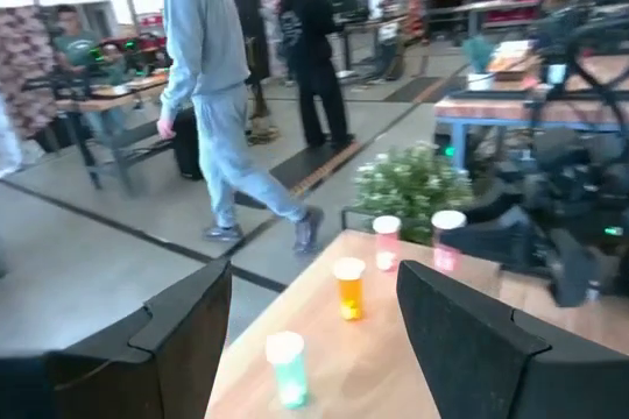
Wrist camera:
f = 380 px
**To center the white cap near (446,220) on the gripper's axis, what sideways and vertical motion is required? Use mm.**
Right by 167 millimetres, down by 97 millimetres.

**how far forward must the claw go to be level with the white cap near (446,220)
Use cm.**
Roughly 29.8 centimetres.

